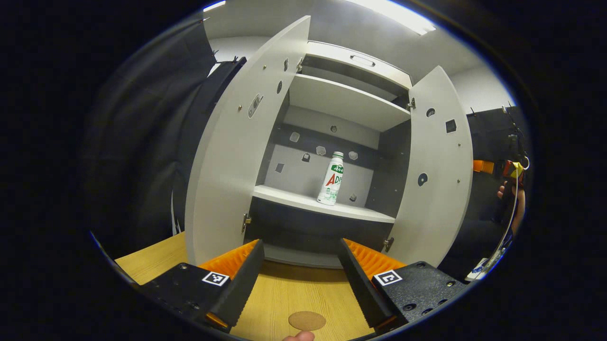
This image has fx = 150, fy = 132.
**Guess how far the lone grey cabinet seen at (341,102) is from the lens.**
0.529m

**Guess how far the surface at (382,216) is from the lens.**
0.450m

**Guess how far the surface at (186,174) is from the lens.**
0.744m

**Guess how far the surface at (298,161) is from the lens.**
0.671m

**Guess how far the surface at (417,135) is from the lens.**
0.397m

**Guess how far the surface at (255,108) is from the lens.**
0.227m

